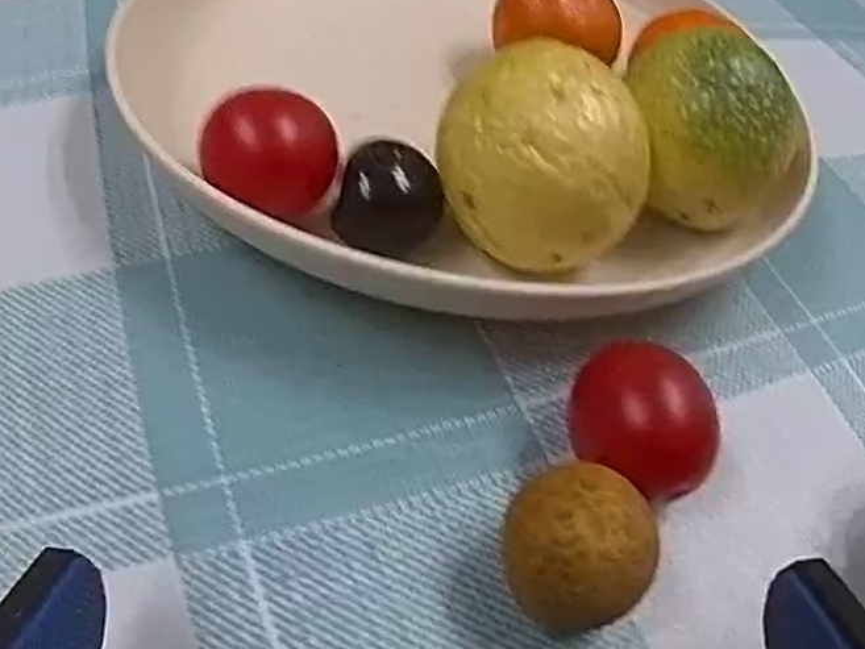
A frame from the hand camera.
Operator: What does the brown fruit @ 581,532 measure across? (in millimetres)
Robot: around 25 millimetres
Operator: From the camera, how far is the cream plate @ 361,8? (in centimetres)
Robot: around 25.3 centimetres
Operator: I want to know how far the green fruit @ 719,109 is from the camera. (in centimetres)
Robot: around 17.2 centimetres
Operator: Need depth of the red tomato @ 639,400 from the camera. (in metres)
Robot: around 0.140 metres
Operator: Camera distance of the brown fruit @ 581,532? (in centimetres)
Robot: around 12.0 centimetres
